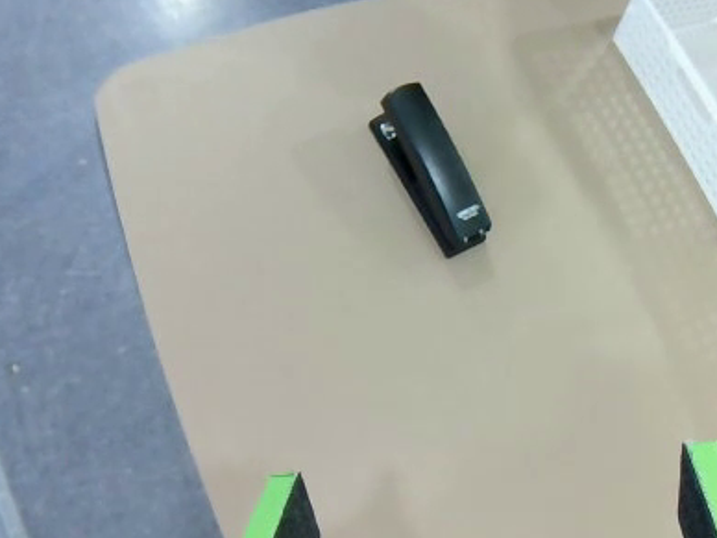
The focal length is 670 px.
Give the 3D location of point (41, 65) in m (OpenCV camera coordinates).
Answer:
(-0.831, -0.524, 1.560)

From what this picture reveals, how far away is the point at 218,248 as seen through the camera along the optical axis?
0.455 meters

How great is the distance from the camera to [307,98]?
498 mm

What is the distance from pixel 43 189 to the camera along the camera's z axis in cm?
145.1

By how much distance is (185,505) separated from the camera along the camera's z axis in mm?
1250

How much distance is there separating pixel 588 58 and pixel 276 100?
0.268m

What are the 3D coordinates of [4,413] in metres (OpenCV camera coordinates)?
(-0.762, 0.298, 1.276)

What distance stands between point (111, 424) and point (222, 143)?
0.995 meters

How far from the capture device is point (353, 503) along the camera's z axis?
40.7 centimetres

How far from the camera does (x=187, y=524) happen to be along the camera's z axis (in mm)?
1238

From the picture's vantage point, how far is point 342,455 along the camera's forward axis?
1.368 feet

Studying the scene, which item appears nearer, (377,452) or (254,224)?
(377,452)

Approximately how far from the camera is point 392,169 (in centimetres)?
48.4

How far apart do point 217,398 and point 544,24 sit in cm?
40.7

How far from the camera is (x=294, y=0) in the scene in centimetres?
165.5

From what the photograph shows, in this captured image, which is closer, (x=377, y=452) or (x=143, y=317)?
(x=377, y=452)

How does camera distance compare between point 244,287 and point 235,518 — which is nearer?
point 235,518

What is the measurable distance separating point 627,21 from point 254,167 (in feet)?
1.087

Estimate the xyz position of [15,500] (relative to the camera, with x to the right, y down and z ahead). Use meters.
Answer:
(-0.723, 0.468, 1.215)

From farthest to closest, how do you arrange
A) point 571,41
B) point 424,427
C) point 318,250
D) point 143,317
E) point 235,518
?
point 143,317 → point 571,41 → point 318,250 → point 424,427 → point 235,518

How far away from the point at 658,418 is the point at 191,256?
350 millimetres

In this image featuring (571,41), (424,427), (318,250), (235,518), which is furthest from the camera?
(571,41)

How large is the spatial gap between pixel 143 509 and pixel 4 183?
0.822 meters
